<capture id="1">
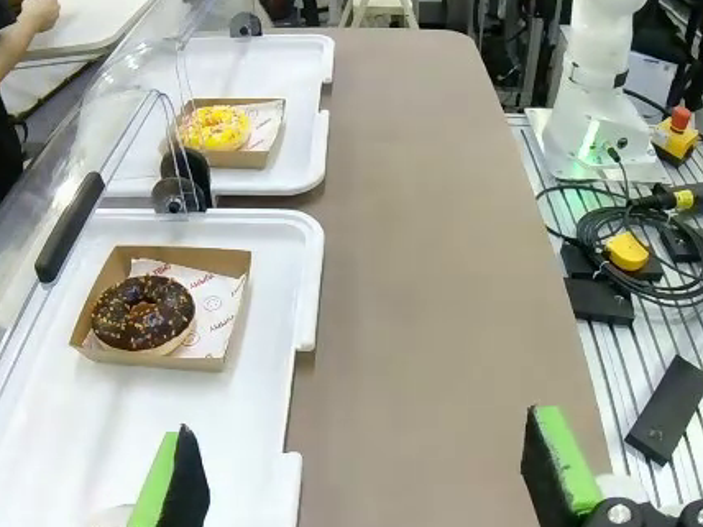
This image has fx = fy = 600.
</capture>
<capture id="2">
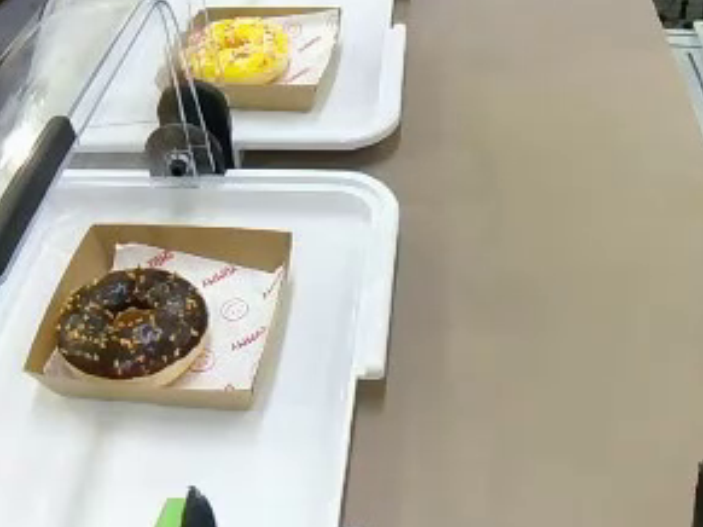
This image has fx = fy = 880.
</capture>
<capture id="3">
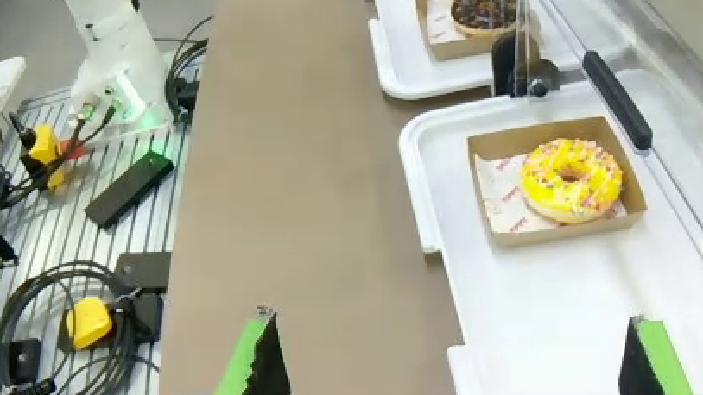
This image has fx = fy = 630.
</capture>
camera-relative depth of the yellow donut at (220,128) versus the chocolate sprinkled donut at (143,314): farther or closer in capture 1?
farther
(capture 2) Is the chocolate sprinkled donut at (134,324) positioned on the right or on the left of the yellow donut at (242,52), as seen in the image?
left
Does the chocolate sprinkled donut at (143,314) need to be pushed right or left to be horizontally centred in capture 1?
right
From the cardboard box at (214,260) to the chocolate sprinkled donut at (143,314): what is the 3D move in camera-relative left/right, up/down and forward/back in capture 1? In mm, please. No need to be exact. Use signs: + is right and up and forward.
-53, -47, -61
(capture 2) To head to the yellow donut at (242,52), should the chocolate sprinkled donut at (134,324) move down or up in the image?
up
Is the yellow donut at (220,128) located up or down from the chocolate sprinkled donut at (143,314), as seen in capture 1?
up
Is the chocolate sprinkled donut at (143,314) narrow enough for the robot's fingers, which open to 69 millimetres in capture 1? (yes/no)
no
